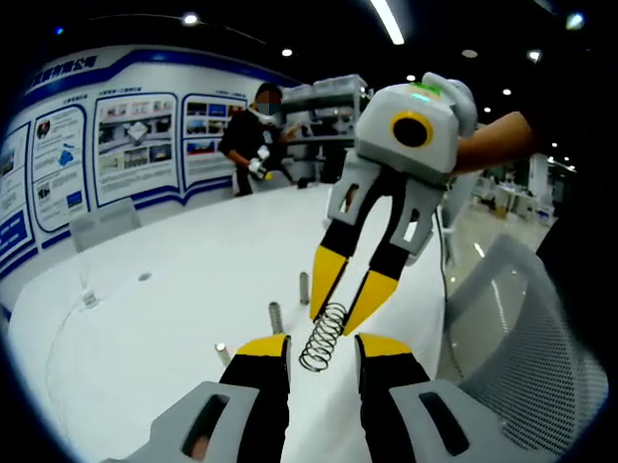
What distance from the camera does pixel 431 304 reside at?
0.31 meters

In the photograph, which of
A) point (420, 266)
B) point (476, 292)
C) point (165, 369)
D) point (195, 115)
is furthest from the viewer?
point (195, 115)

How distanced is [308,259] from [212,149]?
7.582ft

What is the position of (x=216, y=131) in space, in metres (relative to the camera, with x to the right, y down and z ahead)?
(-1.124, -1.203, 2.180)

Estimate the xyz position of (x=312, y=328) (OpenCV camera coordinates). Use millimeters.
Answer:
(4, 143, 289)

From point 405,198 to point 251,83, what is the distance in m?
3.15

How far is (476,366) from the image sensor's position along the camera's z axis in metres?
0.16

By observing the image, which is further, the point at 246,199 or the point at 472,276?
the point at 246,199

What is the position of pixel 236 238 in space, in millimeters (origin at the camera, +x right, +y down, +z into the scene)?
(-225, 21, 630)

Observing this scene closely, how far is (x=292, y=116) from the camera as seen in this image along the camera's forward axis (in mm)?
3077

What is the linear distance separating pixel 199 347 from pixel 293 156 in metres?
3.02

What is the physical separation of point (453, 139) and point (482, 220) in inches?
160.32

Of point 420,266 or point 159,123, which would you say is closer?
point 420,266

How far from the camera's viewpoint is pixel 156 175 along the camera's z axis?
170.2 cm

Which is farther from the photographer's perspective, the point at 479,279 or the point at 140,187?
the point at 140,187

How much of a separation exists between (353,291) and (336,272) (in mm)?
263

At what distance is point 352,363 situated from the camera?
22.2 cm

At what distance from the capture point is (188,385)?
0.17m

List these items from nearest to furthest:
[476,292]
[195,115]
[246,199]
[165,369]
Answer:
[165,369]
[476,292]
[246,199]
[195,115]

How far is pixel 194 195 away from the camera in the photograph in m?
2.16

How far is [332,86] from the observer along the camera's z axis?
6.772ft

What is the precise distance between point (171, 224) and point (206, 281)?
1.961 ft

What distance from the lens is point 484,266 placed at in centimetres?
25.5
